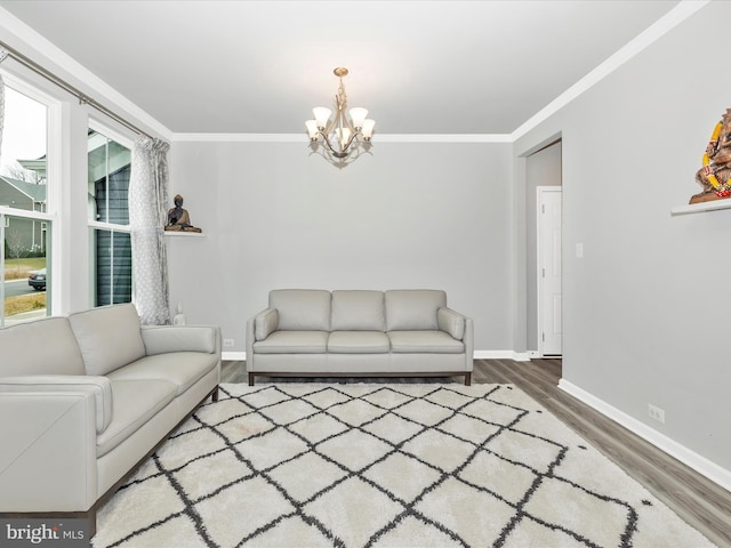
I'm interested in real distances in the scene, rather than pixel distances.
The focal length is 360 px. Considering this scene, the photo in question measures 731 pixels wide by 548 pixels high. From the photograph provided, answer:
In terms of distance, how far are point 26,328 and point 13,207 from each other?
104cm

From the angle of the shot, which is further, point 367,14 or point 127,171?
point 127,171

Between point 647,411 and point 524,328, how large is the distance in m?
2.04

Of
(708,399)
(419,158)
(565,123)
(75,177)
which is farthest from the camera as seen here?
(419,158)

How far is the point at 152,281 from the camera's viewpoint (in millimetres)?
3867

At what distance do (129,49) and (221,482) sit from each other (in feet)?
10.1

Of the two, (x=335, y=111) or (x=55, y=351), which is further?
(x=335, y=111)

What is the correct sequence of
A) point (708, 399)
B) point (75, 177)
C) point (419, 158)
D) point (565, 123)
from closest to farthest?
point (708, 399), point (75, 177), point (565, 123), point (419, 158)

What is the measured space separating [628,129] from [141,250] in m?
4.57

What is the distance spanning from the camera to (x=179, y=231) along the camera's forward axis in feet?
13.7

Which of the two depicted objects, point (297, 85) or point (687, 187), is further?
point (297, 85)

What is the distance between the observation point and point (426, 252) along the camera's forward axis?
4672mm

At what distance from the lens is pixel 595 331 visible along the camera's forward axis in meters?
3.17

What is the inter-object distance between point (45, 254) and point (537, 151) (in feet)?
16.5

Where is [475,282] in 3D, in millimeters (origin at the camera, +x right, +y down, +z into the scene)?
(1428, 111, 4699)

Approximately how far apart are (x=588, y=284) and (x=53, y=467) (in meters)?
3.84

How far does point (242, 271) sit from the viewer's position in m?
4.63

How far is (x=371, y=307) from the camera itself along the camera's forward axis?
168 inches

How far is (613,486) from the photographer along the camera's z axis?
2.00 metres

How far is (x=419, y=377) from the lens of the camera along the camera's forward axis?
374 cm

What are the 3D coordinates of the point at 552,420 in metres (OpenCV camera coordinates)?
(1.46, 1.15, 2.84)

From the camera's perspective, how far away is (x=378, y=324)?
422 cm

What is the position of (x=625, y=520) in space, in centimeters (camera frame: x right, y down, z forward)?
(125, 118, 175)
